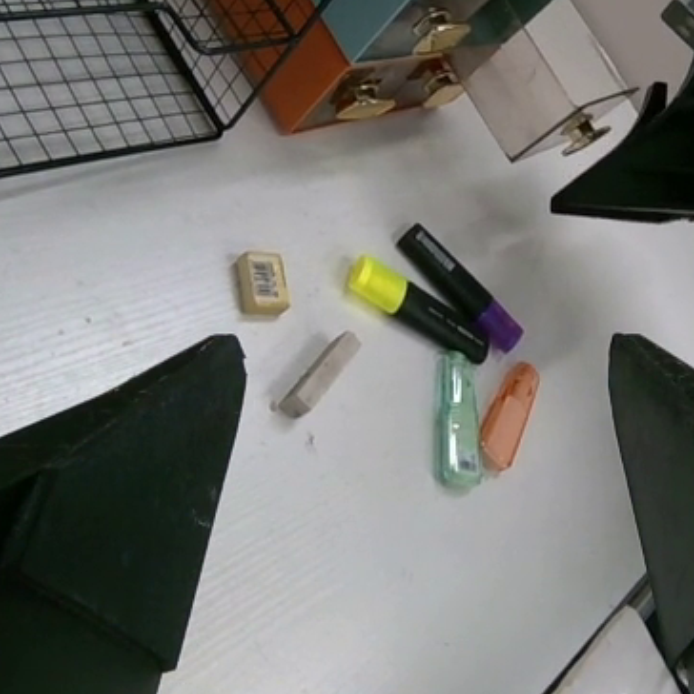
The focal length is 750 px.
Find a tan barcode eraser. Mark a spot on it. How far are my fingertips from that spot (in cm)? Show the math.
Where the fingertips would meet: pixel (420, 349), depth ≈ 14.9 cm
Tan barcode eraser: pixel (260, 267), depth ≈ 40.2 cm
Forward = object depth − fingertip depth = 40.2 − 14.9 = 25.3 cm
Right of the fingertips ≈ -9.6 cm
Down from the fingertips ≈ -1.7 cm
Distance = √(forward² + right² + down²) = √(25.3² + (-9.6)² + (-1.7)²) = 27.1 cm
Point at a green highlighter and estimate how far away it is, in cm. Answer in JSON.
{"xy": [458, 462], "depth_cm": 42.7}
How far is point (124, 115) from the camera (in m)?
0.40
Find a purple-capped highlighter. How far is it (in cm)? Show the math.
Location: (426, 252)
Opposite edges: (406, 234), (515, 343)
Apparent span = √((515 − 406)² + (343 − 234)²) = 154 px
True span ≈ 10.4 cm
Distance from the camera = focal length × true span ÷ apparent span = 750 × 10.4 ÷ 154 = 50.6 cm
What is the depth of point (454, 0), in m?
0.42
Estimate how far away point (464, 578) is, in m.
0.41
